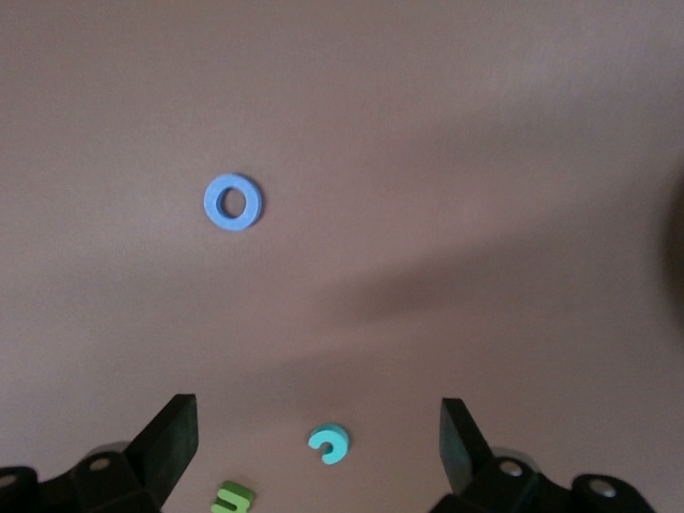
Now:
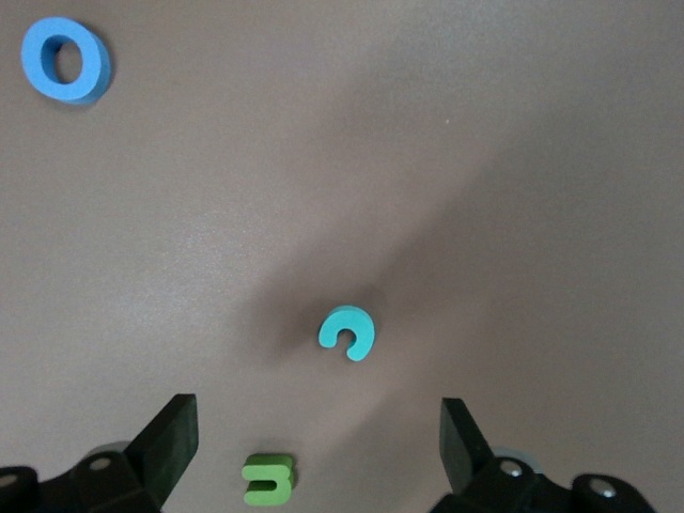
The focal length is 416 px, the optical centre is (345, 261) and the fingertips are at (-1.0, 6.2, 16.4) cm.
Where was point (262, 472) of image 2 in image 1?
[230, 497]
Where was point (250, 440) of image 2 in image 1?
[231, 472]
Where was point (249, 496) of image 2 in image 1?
[215, 507]
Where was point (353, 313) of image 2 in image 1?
[335, 434]
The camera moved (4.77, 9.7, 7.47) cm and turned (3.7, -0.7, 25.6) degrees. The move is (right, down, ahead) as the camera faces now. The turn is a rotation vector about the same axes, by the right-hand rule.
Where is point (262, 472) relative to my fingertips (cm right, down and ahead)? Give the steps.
Same point in image 1: (230, 497)
Lens distortion: small
Corrected for the turn = (230, 497) rotated by (-3.7, 0.7, -25.6) degrees = (354, 560)
Disparity in x = 354 - 262 = 92 px
Pixels from centre = 354 - 345 = 9 px
Depth = (focal length * move right - pixels from centre * move ahead) / disparity = (416 * 4.77 - 9 * 7.47) / 92 = (1984.32 - 67.23) / 92 = 1917.09 / 92 = 20.8 cm
Right of the camera ~ -4.2 cm
Down from the camera ~ 10.7 cm
Offset = (right, down, depth) - fingertips = (-4.2, 10.7, 20.8) - (-1.0, 6.2, 16.4) = (-3.2, 4.5, 4.4) cm
Between the fingers? no
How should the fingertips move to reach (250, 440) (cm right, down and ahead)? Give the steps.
Same point in image 1: (231, 472)
Lens distortion: small
Corrected for the turn = (231, 472) rotated by (-3.7, 0.7, -25.6) degrees = (344, 535)
Disparity in y = 535 - 440 = 95 px
Pixels from centre = 535 - 261 = 274 px
Depth = (focal length * move down - pixels from centre * move ahead) / disparity = (416 * 9.7 - 274 * 7.47) / 95 = (4035.2 - 2046.78) / 95 = 1988.42 / 95 = 20.9 cm
Right of the camera = (x - centre x) * depth / focal length = (250 - 345) * 20.9 / 416 = -4.8 cm
Down from the camera = (y - centre y) * depth / focal length = (440 - 261) * 20.9 / 416 = 9.0 cm
Offset = (right, down, depth) - fingertips = (-4.8, 9.0, 20.9) - (-1.0, 6.2, 16.4) = (-3.8, 2.8, 4.5) cm
Between the fingers? no
